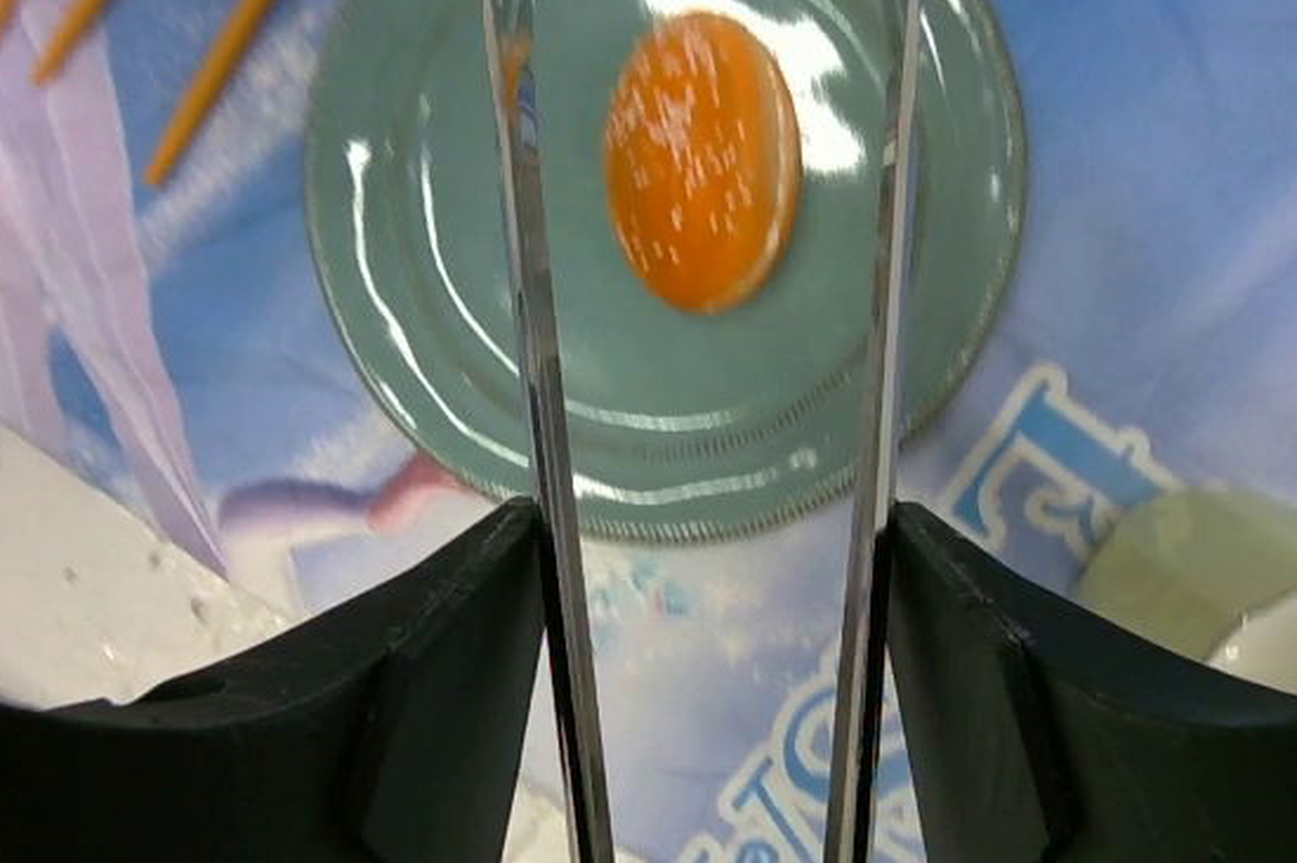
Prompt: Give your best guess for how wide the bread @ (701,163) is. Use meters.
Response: roughly 0.055 m

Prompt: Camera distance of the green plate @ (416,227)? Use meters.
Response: About 0.301 m.

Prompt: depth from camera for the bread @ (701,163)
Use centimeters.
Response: Approximately 24.5 cm.

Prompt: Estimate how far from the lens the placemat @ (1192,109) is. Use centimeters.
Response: About 27.2 cm from the camera.

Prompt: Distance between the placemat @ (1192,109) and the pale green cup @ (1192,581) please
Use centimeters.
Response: Somewhere around 13.9 cm.

